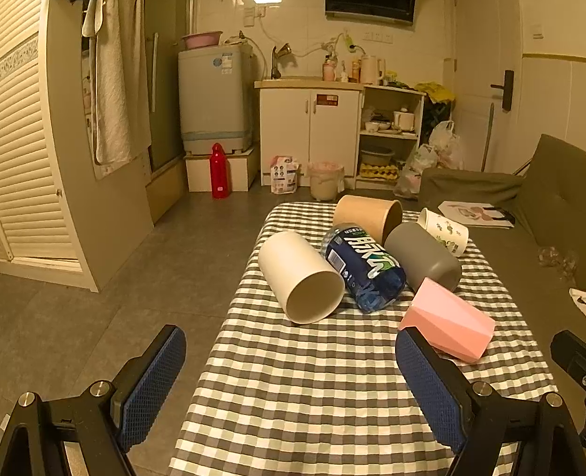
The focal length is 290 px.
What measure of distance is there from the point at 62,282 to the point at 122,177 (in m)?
0.604

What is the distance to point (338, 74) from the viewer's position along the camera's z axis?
73.73 inches

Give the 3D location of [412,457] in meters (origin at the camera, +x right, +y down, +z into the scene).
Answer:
(0.098, 0.176, 0.169)

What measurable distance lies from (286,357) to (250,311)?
0.256ft

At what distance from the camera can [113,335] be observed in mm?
864

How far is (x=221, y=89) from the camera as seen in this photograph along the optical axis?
5.654ft

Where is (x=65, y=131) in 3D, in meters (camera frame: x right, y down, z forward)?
(-0.854, -0.414, 0.786)

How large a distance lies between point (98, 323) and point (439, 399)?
118.6 centimetres

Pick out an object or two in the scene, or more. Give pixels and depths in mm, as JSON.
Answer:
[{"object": "checked table", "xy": [300, 398], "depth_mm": 228}, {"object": "grey cup", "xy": [425, 254], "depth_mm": 331}, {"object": "brown paper cup", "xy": [366, 215], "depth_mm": 412}, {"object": "pink faceted cup", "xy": [449, 326], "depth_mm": 245}, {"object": "white patterned cup", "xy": [444, 231], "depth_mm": 410}, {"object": "blue printed cup", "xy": [366, 265], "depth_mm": 307}]

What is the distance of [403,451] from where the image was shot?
17.5 cm

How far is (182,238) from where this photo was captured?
149.3 centimetres

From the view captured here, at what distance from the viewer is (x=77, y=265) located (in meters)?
1.032

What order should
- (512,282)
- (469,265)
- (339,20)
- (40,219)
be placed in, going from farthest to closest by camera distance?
(339,20), (40,219), (512,282), (469,265)

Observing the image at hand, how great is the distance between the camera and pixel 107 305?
0.997 metres

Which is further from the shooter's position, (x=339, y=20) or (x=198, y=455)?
(x=339, y=20)

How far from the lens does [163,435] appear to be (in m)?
0.584

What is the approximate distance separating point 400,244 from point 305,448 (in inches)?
10.84

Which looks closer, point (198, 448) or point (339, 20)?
point (198, 448)
